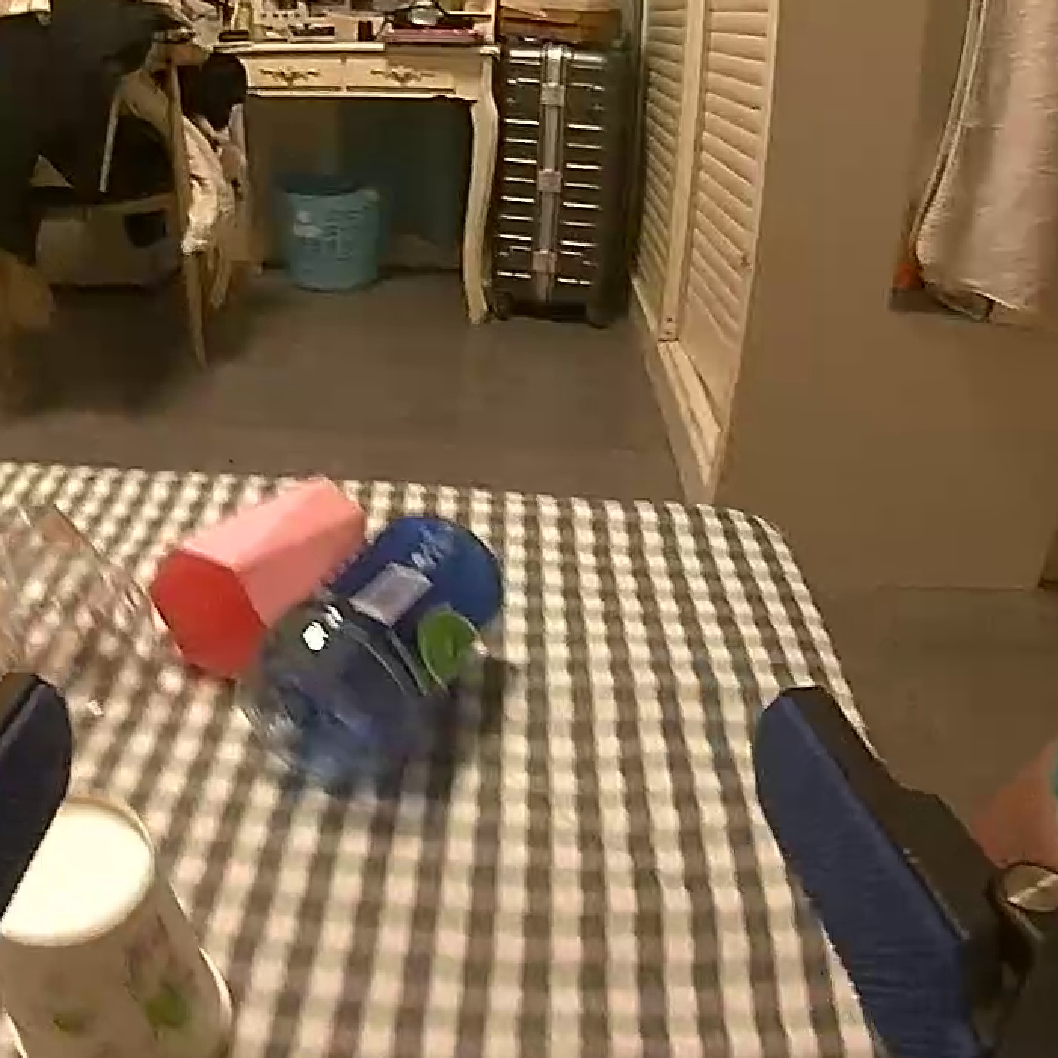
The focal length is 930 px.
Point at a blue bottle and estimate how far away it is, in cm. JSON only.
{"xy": [353, 673], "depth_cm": 32.5}
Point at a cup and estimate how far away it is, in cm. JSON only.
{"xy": [118, 1007], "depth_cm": 19.7}
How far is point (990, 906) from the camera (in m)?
0.064
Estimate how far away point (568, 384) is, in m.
2.064
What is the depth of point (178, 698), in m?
0.385
